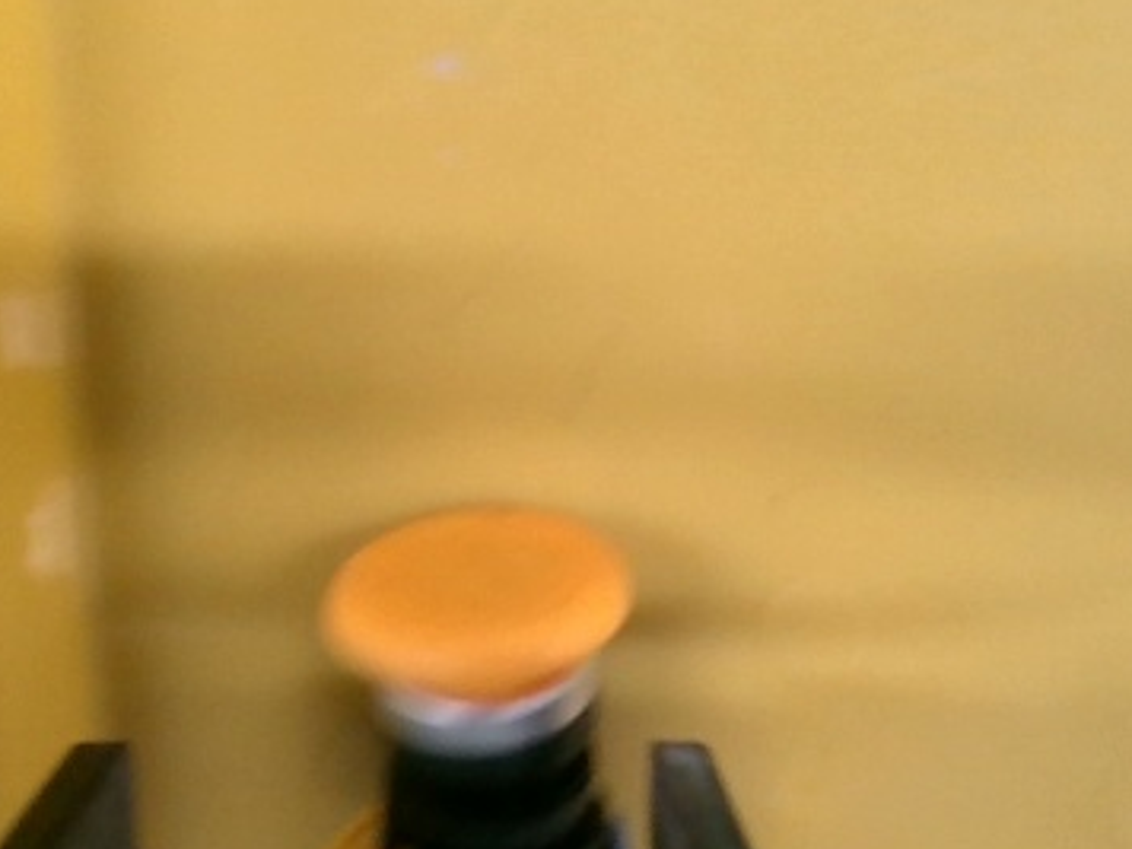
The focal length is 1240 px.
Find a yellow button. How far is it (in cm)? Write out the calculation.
Pixel: (475, 605)
Edges: (325, 604), (628, 604)
Size in pixels = 628 - 325 = 303 px
Physical size ≈ 3.8 cm
Distance from the camera = focal length × physical size / size in pixels = 1240 × 3.8 / 303 = 15.6 cm
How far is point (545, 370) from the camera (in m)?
0.17
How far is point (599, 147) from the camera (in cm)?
16.3
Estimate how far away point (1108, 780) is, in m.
0.19
